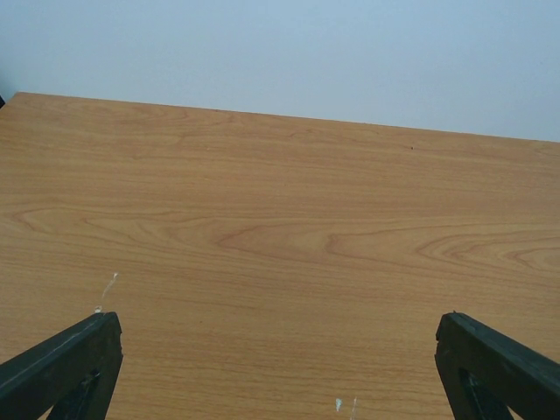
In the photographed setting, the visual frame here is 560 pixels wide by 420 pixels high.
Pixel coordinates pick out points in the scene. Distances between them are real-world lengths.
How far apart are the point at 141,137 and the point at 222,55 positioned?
0.451 ft

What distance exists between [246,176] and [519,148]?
36.6cm

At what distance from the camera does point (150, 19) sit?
0.373 m

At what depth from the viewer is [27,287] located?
0.286 meters

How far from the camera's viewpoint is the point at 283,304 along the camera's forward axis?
294mm

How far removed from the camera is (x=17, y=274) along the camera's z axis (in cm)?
29.3

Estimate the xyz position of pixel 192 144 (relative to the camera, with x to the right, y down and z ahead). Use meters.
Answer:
(-0.100, -0.080, 0.409)

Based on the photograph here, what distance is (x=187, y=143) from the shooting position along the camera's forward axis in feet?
1.347

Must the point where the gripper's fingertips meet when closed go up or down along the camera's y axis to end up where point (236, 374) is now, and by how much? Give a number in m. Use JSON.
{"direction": "down", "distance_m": 0.088}

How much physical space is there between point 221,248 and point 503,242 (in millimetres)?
289

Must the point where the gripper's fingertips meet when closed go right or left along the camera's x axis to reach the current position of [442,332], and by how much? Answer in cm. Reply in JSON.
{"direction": "right", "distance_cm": 4.4}

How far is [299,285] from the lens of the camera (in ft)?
1.002

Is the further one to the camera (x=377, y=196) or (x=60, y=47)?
(x=60, y=47)

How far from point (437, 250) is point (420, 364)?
0.383ft

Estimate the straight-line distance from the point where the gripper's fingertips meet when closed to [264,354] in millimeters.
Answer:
189

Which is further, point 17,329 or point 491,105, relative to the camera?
point 491,105

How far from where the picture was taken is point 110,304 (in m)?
0.283

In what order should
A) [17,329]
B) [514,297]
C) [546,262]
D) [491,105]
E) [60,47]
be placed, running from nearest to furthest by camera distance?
[17,329] < [514,297] < [546,262] < [60,47] < [491,105]

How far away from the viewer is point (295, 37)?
37.9cm

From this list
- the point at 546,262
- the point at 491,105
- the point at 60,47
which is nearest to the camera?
the point at 546,262

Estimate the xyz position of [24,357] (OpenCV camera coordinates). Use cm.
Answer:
(-5.0, 2.9, 6.6)

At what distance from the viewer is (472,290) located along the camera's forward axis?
315 millimetres

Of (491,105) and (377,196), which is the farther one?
(491,105)

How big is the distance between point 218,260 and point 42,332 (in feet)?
0.485

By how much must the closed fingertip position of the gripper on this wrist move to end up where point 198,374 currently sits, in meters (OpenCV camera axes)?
(-0.060, 0.088, 0.159)

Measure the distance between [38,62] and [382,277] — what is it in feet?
1.559

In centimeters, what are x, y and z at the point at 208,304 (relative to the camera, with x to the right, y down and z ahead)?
(-5.7, 7.8, 28.8)
